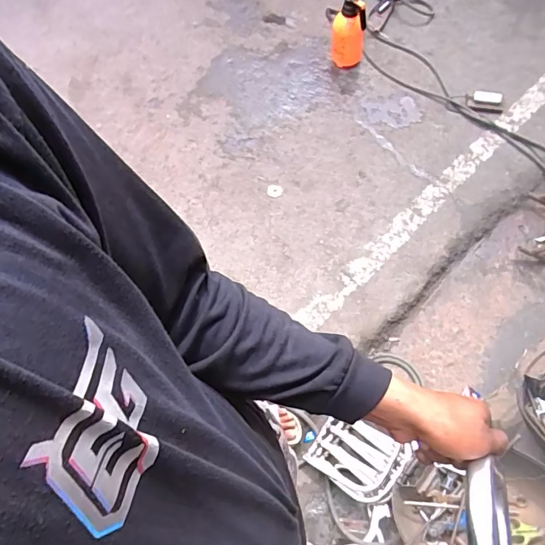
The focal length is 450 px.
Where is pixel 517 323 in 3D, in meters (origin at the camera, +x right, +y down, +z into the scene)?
(0.859, 0.178, 1.517)

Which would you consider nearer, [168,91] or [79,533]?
[79,533]

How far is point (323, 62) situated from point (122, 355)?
2186mm

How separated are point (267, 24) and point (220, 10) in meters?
0.308

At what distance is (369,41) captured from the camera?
216.1 cm

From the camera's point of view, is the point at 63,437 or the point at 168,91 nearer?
the point at 63,437

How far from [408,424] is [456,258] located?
1.382 metres

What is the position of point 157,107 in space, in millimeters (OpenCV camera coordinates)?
(-515, -740, 2057)

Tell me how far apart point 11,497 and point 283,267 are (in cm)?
149.5

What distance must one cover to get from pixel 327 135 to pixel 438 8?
3.354ft

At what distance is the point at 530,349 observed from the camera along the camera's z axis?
4.685ft

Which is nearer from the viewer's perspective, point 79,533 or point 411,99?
point 79,533

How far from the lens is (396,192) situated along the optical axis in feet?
5.681

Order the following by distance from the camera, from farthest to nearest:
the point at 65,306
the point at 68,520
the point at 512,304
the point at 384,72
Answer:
the point at 384,72
the point at 512,304
the point at 65,306
the point at 68,520

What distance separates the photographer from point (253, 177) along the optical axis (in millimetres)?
1805

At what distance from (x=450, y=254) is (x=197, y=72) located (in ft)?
4.772

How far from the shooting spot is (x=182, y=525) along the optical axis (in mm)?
203

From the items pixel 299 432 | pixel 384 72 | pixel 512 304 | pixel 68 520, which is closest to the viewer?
pixel 68 520

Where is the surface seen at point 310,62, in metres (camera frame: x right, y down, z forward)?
(0.183, -0.987, 2.122)

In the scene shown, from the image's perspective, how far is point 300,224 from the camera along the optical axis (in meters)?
1.713

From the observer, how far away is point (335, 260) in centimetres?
161.6

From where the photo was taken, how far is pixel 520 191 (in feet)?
5.598

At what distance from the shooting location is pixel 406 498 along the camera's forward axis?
1.131 metres
